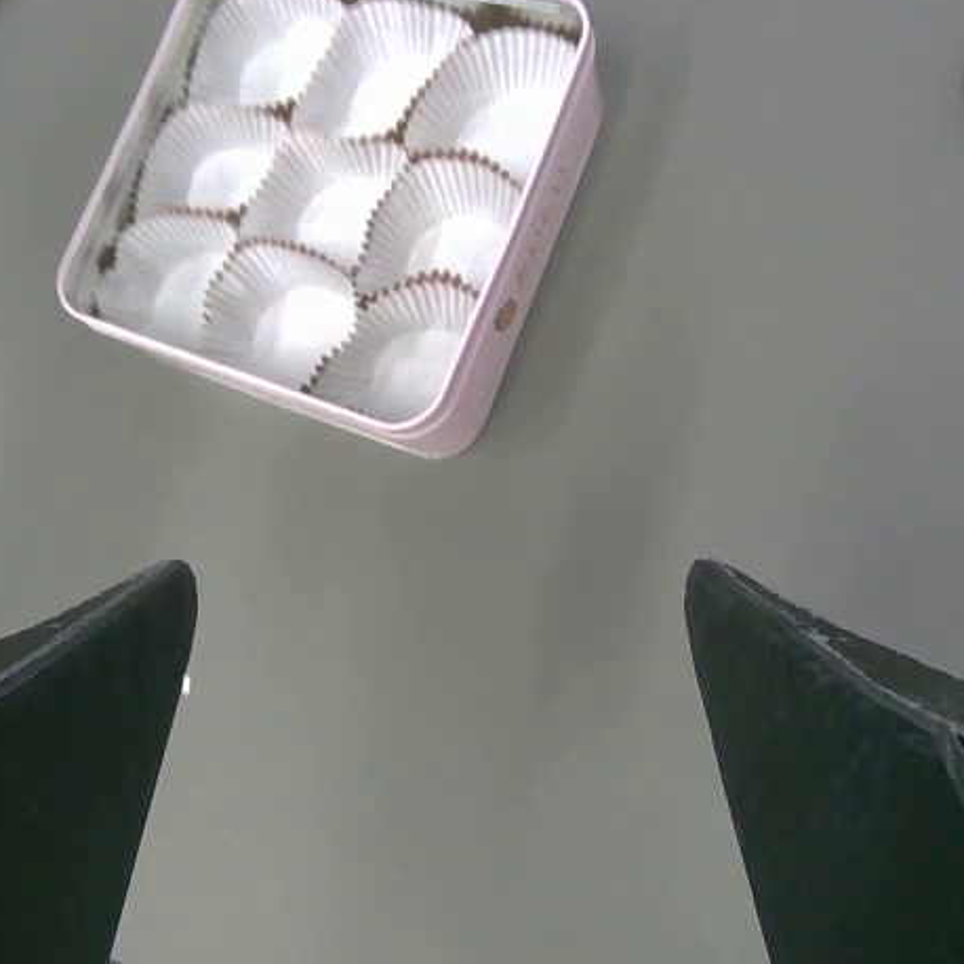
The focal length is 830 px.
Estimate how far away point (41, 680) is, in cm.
9.3
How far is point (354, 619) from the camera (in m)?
0.342
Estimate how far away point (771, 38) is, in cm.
34.1
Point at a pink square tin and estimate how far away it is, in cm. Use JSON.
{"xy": [325, 215], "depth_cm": 36.6}
